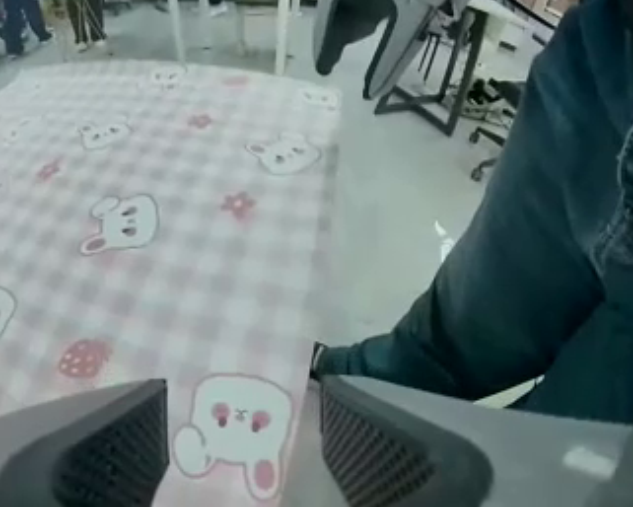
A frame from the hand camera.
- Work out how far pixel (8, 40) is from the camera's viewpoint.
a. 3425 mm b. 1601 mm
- b
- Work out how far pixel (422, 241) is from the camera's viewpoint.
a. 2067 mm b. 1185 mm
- b
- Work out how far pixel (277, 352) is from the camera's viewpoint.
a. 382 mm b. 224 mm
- b
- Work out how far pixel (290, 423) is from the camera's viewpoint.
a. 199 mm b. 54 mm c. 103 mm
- a
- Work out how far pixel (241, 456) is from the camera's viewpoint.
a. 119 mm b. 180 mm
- b
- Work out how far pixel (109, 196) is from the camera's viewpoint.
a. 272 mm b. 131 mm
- a
